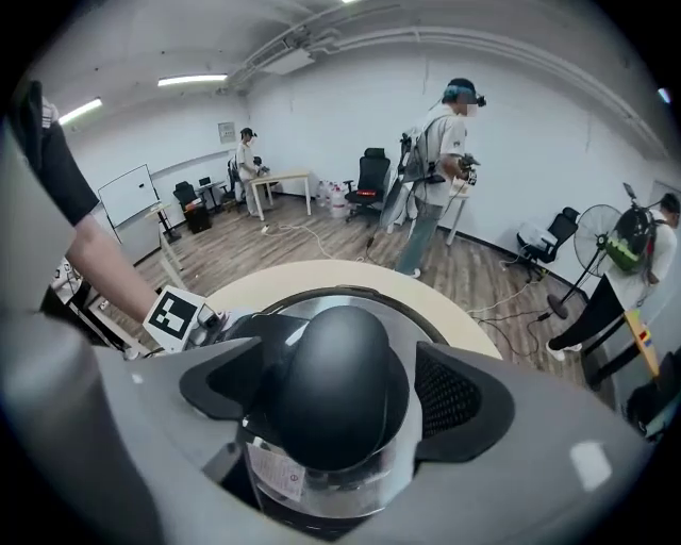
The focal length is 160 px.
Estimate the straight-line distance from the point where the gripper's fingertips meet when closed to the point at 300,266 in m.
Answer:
0.523

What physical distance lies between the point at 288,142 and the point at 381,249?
332.6 centimetres

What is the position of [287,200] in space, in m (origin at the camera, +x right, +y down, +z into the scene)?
(-1.296, -1.651, 3.745)

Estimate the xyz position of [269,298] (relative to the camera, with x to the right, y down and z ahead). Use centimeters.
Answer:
(-22.3, 10.1, 48.2)

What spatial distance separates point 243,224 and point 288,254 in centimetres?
162.0

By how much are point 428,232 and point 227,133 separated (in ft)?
17.464

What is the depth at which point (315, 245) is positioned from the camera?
214.2cm

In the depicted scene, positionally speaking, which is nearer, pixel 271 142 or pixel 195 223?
pixel 195 223

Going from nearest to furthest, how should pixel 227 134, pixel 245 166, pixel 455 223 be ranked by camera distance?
1. pixel 455 223
2. pixel 245 166
3. pixel 227 134

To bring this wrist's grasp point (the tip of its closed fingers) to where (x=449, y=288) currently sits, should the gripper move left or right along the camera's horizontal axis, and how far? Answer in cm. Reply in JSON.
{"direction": "right", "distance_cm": 115.7}

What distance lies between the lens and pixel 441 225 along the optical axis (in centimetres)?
240.8

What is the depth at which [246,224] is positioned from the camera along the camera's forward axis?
2.791m

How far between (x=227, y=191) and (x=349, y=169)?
3.079m

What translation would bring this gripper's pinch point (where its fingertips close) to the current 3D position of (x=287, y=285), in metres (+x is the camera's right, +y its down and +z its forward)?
(-0.169, 0.012, 0.421)

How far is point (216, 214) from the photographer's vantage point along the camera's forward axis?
338.8 cm

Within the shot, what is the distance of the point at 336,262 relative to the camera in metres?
0.631

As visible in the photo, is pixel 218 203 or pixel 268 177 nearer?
pixel 268 177

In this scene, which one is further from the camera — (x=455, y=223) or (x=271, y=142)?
(x=271, y=142)

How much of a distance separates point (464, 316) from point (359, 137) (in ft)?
10.031

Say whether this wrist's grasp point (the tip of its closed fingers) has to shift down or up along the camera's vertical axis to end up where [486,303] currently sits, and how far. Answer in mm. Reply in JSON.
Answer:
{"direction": "down", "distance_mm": 332}

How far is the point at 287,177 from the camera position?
242.0 centimetres

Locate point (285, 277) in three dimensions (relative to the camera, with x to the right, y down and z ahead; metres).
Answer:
(-0.194, 0.038, 0.560)

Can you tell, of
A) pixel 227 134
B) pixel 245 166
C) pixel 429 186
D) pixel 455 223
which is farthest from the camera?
pixel 227 134

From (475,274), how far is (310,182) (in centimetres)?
357.8

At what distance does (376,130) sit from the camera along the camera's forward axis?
2.117 m

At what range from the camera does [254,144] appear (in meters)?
3.648

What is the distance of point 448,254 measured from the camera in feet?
6.349
